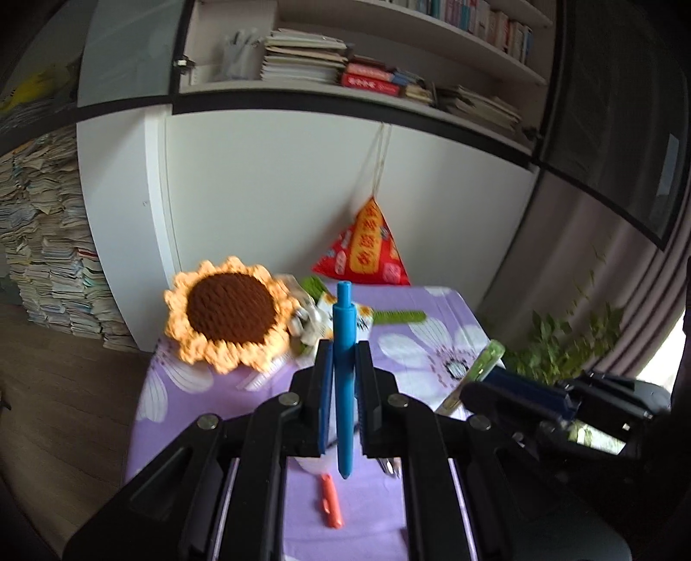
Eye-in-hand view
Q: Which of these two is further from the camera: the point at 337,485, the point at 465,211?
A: the point at 465,211
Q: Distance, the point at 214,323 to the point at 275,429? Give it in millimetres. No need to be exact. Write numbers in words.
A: two hundred eighty-five millimetres
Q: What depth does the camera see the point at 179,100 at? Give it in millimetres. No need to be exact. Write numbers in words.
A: four hundred millimetres
